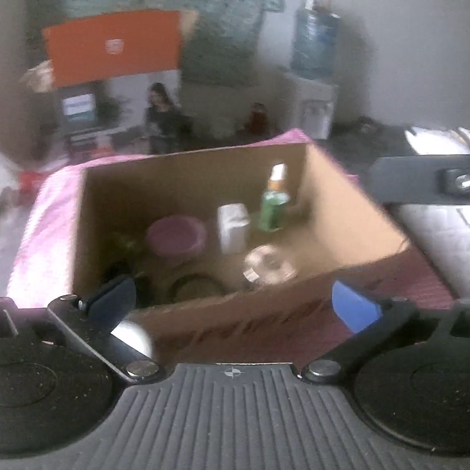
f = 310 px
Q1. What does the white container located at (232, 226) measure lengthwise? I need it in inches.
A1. 2.5 in

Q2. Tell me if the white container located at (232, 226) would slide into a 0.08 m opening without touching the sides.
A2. yep

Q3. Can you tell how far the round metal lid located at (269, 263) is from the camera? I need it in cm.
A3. 31.8 cm

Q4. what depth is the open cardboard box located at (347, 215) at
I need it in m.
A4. 0.342 m

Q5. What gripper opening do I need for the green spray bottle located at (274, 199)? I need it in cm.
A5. 3.4 cm

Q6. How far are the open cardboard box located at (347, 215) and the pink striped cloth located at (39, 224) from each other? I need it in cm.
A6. 43.1 cm

